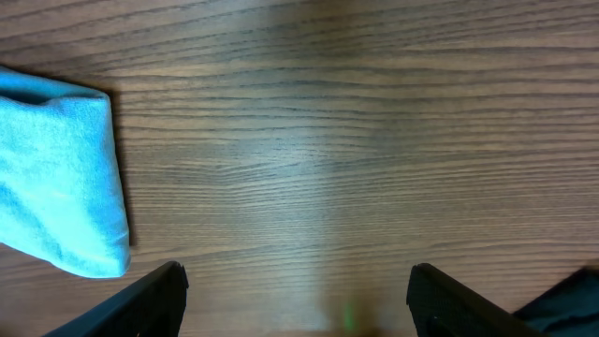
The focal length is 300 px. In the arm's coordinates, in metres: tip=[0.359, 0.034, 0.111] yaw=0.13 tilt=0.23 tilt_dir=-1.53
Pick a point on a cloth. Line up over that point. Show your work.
Cloth: pixel (63, 219)
Where the gripper would land: (302, 107)
Offset right in the picture ~ -0.165 m
Offset up in the picture ~ -0.072 m
Picture right, in the arm's axes = (cos(yaw), sin(yaw)) = (cos(0.13), sin(0.13)) = (0.992, 0.130)
Picture up, in the arm's axes = (-sin(yaw), cos(yaw)) = (-0.130, 0.992)
Move = offset right * picture right + offset up * picture up = -0.165 * (0.992, 0.130) + (-0.072) * (-0.130, 0.992) = (-0.154, -0.093) m
New position = tip + move = (0.359, 0.034) + (-0.154, -0.093) = (0.205, -0.059) m
Length of the move = sqrt((-0.154)**2 + (-0.093)**2) = 0.180 m
Already lined up (within 0.02 m)? 0.180 >= 0.02, so no
